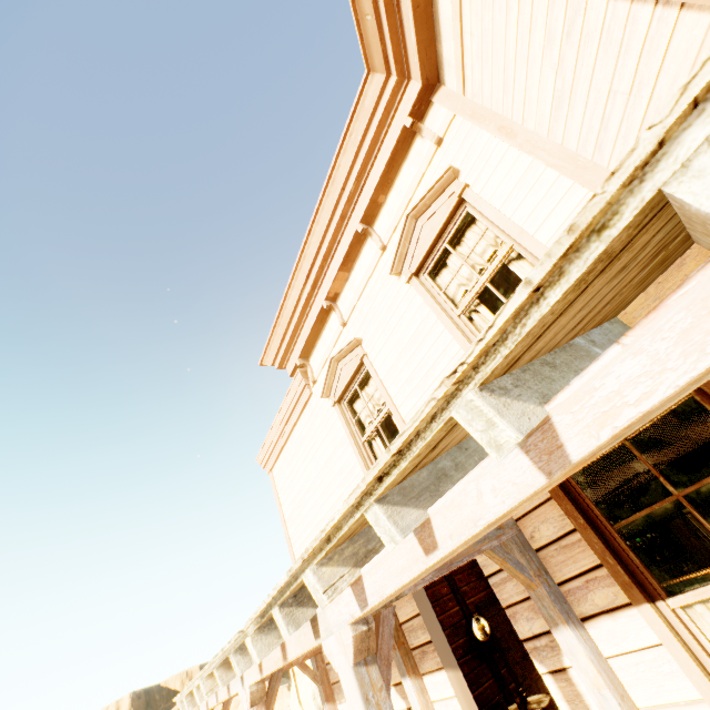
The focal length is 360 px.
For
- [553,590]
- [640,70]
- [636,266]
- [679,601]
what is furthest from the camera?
[553,590]

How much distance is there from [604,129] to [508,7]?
1.27 m

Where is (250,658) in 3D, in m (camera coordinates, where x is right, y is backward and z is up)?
(-0.92, -3.11, -2.66)

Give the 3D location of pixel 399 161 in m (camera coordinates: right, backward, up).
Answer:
(0.59, -4.67, 2.55)

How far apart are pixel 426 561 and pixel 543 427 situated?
2.68ft

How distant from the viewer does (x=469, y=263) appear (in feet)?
13.2

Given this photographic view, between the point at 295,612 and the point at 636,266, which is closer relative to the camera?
the point at 636,266

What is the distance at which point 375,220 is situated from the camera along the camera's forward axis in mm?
5145

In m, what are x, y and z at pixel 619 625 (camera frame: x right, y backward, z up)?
(1.94, -2.60, -1.98)

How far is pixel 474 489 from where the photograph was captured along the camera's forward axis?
1318 millimetres

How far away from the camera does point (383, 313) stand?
496 centimetres

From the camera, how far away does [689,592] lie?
7.68 ft

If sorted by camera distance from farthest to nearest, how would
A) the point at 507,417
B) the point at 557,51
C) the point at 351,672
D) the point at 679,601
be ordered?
the point at 557,51 > the point at 679,601 > the point at 351,672 > the point at 507,417

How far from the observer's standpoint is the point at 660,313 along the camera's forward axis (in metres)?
0.88

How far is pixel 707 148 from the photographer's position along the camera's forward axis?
2.09ft

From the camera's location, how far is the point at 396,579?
167 centimetres

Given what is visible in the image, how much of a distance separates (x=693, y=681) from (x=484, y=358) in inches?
118

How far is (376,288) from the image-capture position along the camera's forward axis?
509cm

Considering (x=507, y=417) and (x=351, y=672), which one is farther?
(x=351, y=672)

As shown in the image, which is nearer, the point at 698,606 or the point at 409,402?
the point at 698,606

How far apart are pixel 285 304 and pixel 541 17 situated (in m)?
4.95

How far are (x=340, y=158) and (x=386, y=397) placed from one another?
3.40 meters

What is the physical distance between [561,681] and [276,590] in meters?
2.66
